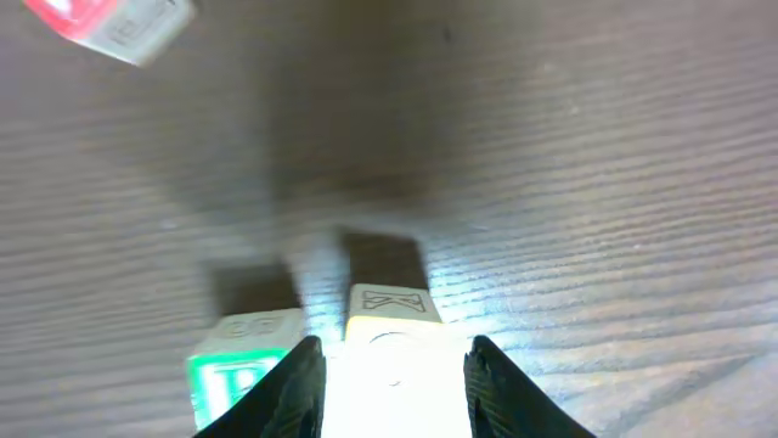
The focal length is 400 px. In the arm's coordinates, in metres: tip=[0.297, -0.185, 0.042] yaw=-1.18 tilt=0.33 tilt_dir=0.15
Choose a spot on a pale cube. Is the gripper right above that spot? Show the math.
Pale cube: pixel (389, 313)
Where the gripper would land: (382, 324)
Error right in the picture ≈ 0.003 m
Error up in the picture ≈ 0.001 m
Picture right, in the arm's axes = (cos(yaw), sin(yaw)) = (cos(-1.18), sin(-1.18)) = (0.381, -0.925)
Picture up, in the arm's axes = (-sin(yaw), cos(yaw)) = (0.925, 0.381)
Move = error right * picture right + error up * picture up = 0.003 * (0.381, -0.925) + 0.001 * (0.925, 0.381) = (0.002, -0.002) m
New position = tip + move = (0.297, -0.185) + (0.002, -0.002) = (0.299, -0.187) m
Distance to move = sqrt(0.002^2 + (-0.002)^2) = 0.003 m
Lined up (within 0.02 m)? 0.003 < 0.02, so yes
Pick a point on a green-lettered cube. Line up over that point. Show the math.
Green-lettered cube: pixel (237, 372)
Where the gripper would land: (382, 324)
Error right in the picture ≈ -0.043 m
Error up in the picture ≈ -0.016 m
Picture right, in the arm's axes = (cos(yaw), sin(yaw)) = (cos(-1.18), sin(-1.18)) = (0.381, -0.925)
Picture up, in the arm's axes = (-sin(yaw), cos(yaw)) = (0.925, 0.381)
Move = error right * picture right + error up * picture up = -0.043 * (0.381, -0.925) + (-0.016) * (0.925, 0.381) = (-0.031, 0.034) m
New position = tip + move = (0.297, -0.185) + (-0.031, 0.034) = (0.266, -0.151) m
Distance to move = sqrt((-0.031)^2 + 0.034^2) = 0.046 m
Lined up already (within 0.02 m)? 0.046 >= 0.02, so no
